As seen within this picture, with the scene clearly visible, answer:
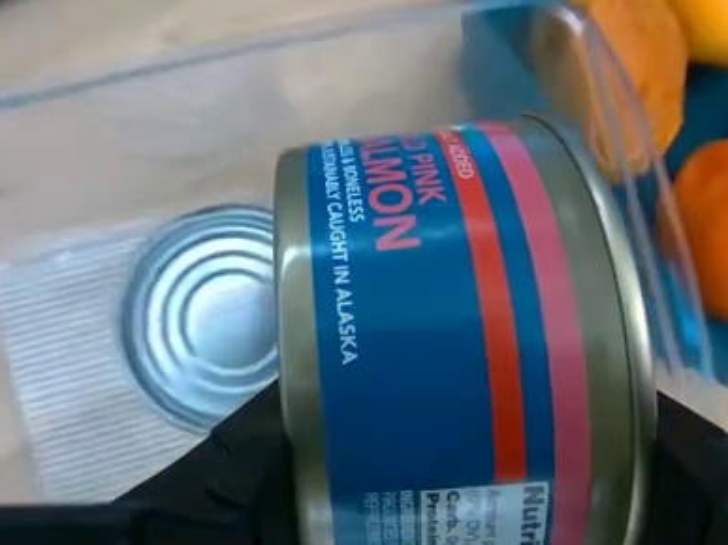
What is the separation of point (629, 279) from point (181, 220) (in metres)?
0.189

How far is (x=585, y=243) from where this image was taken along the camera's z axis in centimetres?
7.5

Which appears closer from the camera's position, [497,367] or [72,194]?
[497,367]

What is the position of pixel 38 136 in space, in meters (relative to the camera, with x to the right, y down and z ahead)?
(-0.126, -0.053, 0.237)

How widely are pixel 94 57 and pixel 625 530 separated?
24.5cm

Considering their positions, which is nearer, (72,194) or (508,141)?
(508,141)

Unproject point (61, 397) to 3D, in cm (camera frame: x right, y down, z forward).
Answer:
(-11.6, 4.8, 23.5)

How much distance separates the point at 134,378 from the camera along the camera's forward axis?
232 mm

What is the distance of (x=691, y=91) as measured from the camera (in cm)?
26.8

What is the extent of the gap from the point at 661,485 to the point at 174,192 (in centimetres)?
21.3

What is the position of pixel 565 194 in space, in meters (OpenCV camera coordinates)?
(0.026, -0.010, 0.079)

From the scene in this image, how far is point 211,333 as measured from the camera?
0.706 feet

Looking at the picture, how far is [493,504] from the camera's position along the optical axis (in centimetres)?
7.3

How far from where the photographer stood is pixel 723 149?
222 mm

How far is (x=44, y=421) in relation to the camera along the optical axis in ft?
0.767

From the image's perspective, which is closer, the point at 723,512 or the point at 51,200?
the point at 723,512

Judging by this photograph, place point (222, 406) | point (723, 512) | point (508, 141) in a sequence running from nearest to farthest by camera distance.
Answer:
point (723, 512)
point (508, 141)
point (222, 406)

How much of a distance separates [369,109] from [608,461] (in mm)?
205

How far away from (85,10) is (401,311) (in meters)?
0.229

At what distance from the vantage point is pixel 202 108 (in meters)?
0.245

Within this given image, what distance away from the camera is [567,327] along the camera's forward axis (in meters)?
0.072

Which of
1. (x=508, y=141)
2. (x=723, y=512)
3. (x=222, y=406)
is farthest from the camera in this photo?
(x=222, y=406)
